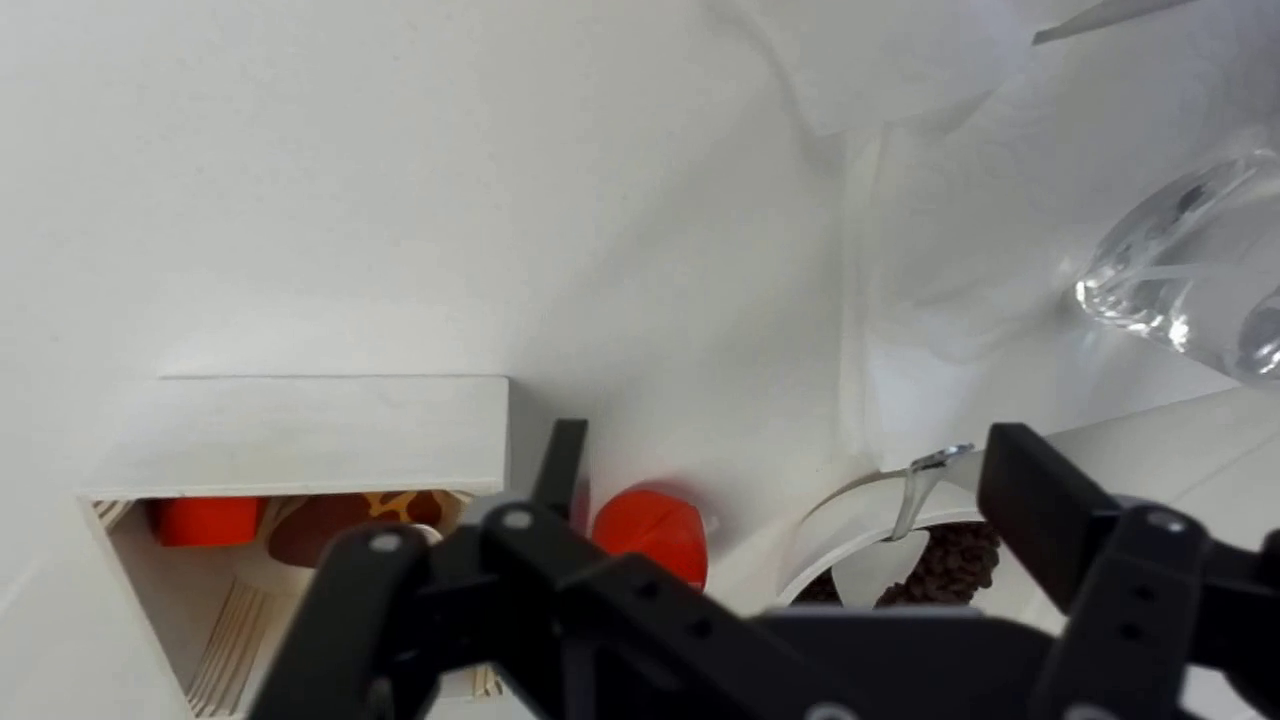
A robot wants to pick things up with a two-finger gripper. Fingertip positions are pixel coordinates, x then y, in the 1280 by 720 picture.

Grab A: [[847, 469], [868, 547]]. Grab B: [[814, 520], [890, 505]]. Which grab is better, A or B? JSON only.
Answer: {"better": "A", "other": "too_narrow"}

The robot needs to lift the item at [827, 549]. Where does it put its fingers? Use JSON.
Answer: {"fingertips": [[785, 524], [966, 496]]}

